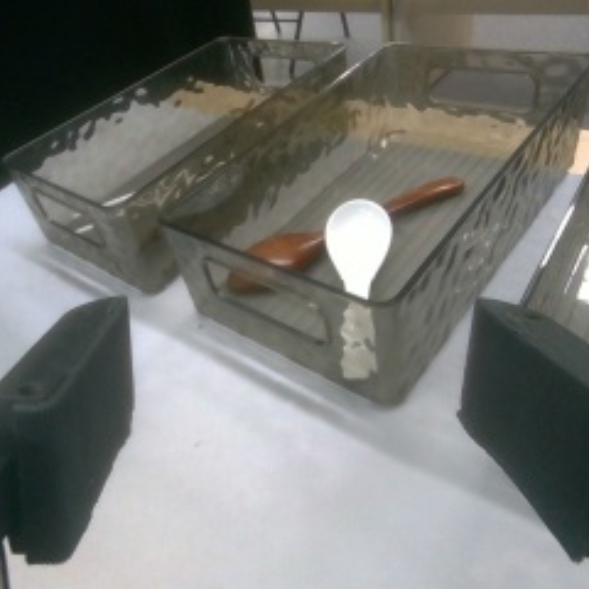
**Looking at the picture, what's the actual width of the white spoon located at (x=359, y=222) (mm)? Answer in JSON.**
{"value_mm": 42}

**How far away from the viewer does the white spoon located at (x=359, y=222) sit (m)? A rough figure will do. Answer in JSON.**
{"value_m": 0.35}

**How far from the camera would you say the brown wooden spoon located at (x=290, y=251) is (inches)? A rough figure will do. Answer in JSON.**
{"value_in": 14}

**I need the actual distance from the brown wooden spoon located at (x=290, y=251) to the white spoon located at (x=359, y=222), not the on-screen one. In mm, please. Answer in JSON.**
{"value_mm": 49}

